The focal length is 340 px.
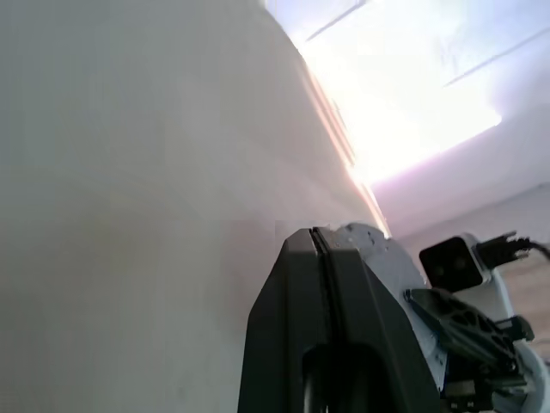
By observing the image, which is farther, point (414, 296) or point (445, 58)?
point (445, 58)

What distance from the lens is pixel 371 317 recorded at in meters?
0.061

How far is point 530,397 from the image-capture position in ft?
0.565

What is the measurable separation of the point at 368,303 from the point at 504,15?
3.434 feet

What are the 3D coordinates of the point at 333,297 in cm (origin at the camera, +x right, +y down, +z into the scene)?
(1.1, 1.7, 6.5)

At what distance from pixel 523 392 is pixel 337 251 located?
0.559 ft

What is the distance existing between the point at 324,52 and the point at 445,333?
0.788 meters

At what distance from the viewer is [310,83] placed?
0.765 metres

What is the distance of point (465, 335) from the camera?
152mm

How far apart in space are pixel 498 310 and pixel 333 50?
73.6cm

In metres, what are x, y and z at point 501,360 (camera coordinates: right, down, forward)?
(0.109, 0.075, 0.162)

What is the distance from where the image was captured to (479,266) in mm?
236

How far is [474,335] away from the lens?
15.4 centimetres

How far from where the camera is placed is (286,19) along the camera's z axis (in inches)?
28.89

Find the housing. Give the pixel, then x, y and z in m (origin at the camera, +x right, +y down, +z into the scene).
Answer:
(378, 259), at (0.044, 0.023, 0.146)

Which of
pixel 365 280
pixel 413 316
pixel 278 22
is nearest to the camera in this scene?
pixel 365 280

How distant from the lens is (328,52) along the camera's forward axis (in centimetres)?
81.1

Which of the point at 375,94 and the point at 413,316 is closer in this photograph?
the point at 413,316
